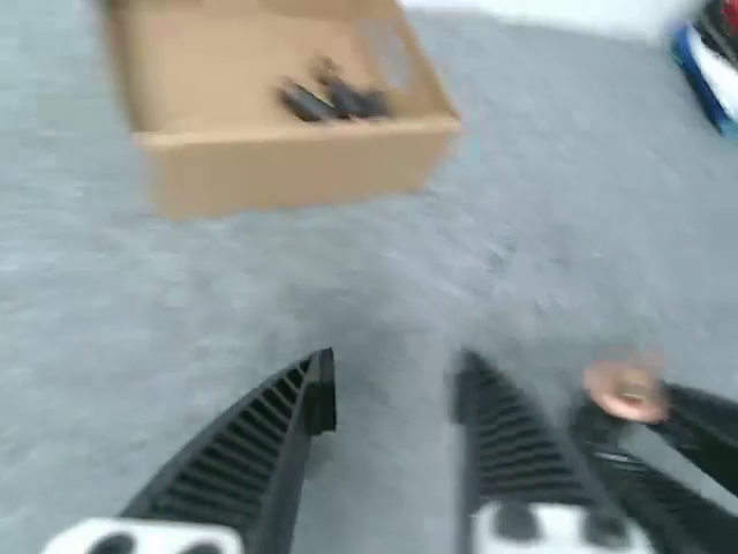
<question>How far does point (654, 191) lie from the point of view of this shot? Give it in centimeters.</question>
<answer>Approx. 39.3 centimeters.</answer>
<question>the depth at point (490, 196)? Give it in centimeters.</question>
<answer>Approx. 32.9 centimeters.</answer>
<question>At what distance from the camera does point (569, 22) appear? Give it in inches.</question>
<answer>Approx. 15.9 inches.</answer>
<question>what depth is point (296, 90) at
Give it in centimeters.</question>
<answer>Approx. 28.9 centimeters.</answer>
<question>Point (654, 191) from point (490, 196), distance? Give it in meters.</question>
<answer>Approx. 0.153 meters.</answer>
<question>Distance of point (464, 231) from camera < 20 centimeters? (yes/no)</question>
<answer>No.</answer>
